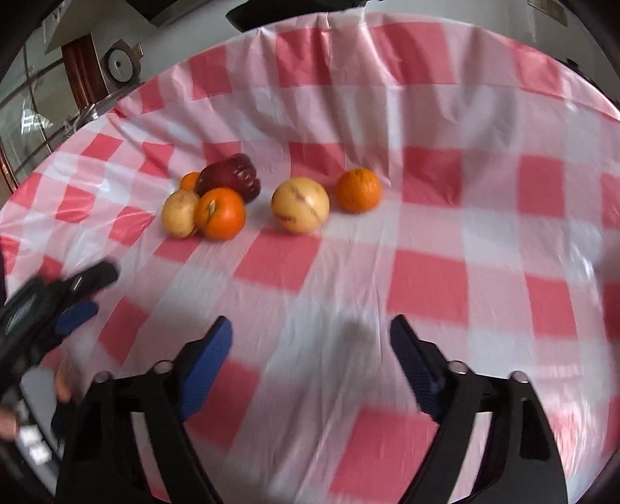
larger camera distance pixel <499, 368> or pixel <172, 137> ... Pixel <172, 137>.
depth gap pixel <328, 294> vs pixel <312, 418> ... 2 in.
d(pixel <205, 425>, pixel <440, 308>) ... 6 in.
